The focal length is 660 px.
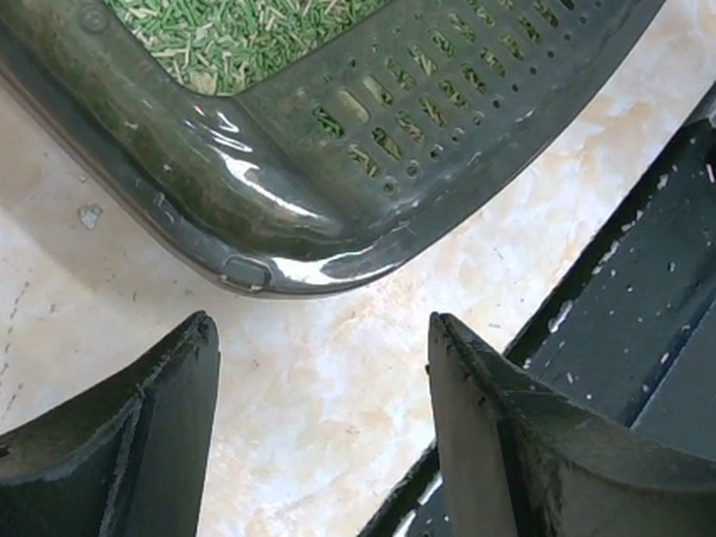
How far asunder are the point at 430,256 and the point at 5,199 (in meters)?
0.170

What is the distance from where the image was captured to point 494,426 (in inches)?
3.66

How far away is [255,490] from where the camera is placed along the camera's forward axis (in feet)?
0.835

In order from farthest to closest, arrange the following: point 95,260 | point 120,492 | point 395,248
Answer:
1. point 95,260
2. point 395,248
3. point 120,492

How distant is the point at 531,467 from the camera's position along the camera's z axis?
7.8 cm

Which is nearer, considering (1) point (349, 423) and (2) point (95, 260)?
(2) point (95, 260)

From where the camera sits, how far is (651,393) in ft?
1.067

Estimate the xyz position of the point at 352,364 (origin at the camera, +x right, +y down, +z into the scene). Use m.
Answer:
(-0.002, 0.039, 0.273)

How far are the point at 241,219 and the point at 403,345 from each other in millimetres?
122

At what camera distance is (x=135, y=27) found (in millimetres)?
212

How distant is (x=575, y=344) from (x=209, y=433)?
219mm

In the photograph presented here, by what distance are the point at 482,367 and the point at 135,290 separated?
0.548 ft

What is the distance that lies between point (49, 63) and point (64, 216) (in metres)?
0.078

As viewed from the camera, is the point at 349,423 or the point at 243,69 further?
the point at 349,423

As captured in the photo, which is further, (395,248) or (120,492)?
(395,248)

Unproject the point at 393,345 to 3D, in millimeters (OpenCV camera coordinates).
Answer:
(15, 32, 280)

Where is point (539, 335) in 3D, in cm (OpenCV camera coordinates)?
(8.3, 3.1, 30.9)

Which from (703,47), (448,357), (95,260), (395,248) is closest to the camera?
(448,357)

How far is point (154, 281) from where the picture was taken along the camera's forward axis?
0.245 metres

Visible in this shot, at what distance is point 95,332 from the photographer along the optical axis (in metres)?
0.235

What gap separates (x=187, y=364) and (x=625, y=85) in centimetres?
29.8

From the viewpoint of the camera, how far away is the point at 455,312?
0.959 feet

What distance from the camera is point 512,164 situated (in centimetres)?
22.6
